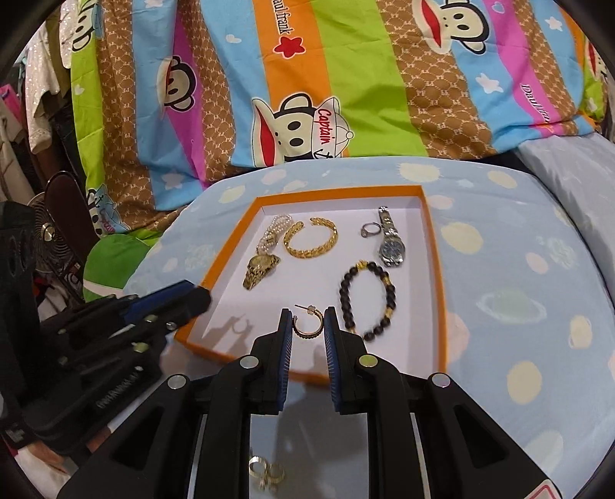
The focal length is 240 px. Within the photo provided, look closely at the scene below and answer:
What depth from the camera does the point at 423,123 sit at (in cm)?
35.2

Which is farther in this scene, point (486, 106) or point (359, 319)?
point (486, 106)

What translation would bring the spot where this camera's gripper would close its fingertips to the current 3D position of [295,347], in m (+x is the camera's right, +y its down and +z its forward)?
(-0.012, 0.034, 0.051)

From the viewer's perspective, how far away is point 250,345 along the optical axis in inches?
7.52

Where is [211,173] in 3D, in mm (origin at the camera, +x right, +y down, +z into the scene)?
(-247, -216, 541)

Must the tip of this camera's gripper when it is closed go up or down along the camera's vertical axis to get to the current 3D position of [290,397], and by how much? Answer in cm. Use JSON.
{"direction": "down", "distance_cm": 6.4}

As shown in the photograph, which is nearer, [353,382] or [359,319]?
[353,382]

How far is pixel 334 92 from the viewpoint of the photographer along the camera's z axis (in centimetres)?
39.2

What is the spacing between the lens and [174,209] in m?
0.562

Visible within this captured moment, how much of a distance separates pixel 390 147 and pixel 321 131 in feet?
0.457

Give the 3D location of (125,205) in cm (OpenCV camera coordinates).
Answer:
(-48.7, -14.1, 48.2)

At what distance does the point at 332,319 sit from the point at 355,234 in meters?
0.157

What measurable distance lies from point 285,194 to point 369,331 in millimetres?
195

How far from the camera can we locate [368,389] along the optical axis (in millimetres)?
69

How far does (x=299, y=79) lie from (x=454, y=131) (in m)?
0.324

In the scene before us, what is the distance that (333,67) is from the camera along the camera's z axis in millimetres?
371

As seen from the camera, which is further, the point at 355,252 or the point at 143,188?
the point at 143,188

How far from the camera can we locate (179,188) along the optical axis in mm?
567

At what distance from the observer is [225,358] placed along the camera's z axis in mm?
159

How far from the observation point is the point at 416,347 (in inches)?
5.98

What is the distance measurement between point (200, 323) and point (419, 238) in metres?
0.231

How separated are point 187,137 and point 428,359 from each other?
706 mm

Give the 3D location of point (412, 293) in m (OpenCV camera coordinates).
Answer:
(0.086, 0.029, 0.183)

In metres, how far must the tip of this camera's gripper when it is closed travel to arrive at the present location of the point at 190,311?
0.075

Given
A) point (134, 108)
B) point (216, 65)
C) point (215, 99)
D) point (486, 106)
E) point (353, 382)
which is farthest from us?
point (215, 99)

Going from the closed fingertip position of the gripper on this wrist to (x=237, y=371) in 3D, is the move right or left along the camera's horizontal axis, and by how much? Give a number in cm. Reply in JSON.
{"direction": "left", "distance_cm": 2.6}

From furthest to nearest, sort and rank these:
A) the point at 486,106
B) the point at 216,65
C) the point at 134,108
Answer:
the point at 216,65, the point at 134,108, the point at 486,106
